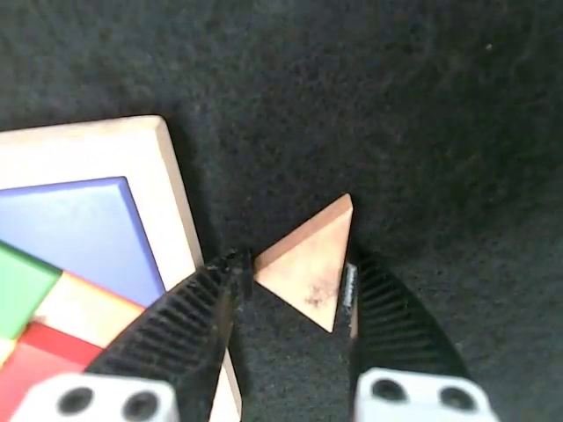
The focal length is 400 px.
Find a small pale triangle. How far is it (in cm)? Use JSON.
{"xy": [308, 259], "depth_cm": 11.0}
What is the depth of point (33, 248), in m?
0.10
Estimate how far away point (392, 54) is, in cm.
8.3
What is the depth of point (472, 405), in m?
0.07
